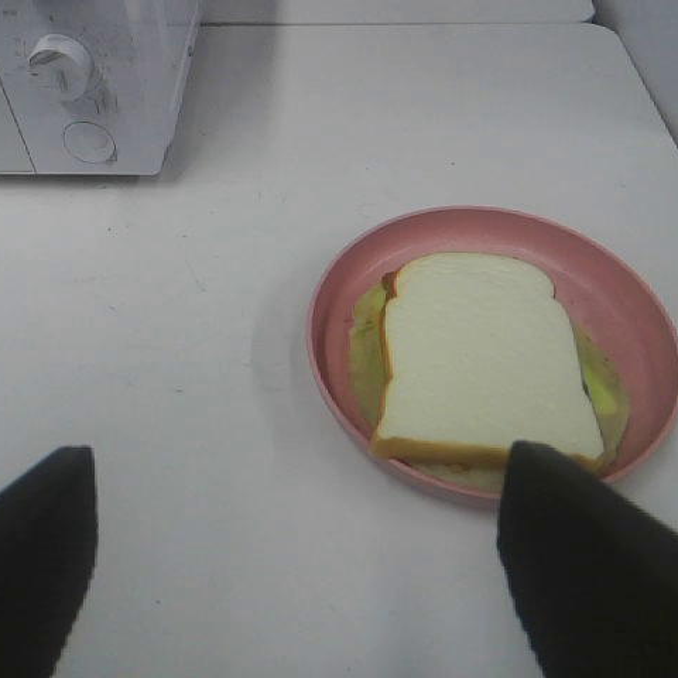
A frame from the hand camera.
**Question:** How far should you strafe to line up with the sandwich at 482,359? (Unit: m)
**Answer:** 0.100 meters to the right.

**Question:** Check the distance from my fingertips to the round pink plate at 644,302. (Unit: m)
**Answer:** 0.362 meters.

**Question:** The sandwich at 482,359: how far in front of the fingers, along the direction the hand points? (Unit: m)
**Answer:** 0.230 meters.

